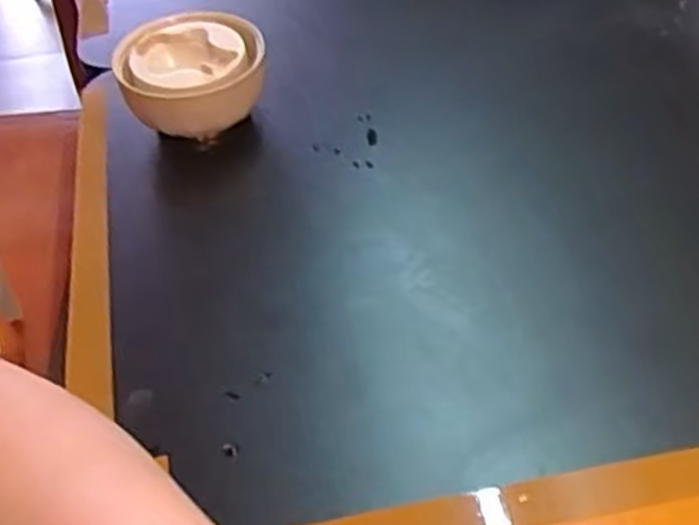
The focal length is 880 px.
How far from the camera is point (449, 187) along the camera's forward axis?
0.504 metres

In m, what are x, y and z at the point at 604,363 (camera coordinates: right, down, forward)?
(0.120, 0.047, 0.416)

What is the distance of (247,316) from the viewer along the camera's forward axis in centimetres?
45.2

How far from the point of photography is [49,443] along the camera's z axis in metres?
0.319

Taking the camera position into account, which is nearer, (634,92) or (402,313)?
(402,313)

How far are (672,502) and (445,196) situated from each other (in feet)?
0.678

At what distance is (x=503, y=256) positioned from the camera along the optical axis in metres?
0.466

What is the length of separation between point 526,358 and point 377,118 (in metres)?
0.205

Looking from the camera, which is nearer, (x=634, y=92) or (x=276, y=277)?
(x=276, y=277)

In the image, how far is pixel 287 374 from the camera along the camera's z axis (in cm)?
42.3

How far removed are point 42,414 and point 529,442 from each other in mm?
202

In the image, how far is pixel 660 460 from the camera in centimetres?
37.7

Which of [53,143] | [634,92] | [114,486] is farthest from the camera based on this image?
[53,143]

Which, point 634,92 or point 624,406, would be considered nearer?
point 624,406

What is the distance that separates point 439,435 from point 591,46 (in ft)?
1.139

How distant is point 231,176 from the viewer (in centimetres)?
54.2

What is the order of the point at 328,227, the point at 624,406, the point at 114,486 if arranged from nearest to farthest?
the point at 114,486, the point at 624,406, the point at 328,227

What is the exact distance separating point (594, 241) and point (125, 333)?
251 millimetres

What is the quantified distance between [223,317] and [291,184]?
0.351 feet

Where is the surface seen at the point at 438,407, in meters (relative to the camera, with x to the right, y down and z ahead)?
(0.040, 0.066, 0.401)

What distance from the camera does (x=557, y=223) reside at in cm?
48.4

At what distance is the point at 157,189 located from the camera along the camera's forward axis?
0.538 m

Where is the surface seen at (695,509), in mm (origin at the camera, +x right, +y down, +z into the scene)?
(140, 100, 360)
